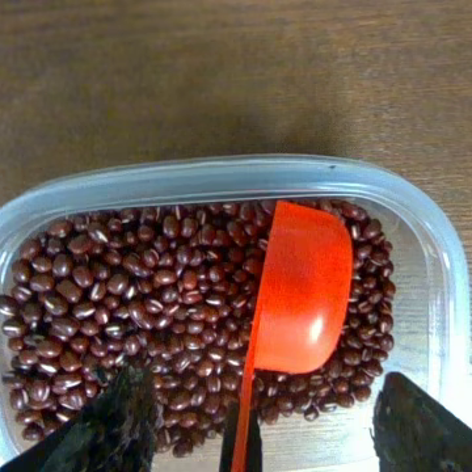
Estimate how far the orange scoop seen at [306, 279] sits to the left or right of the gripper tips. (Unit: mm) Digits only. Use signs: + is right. 11
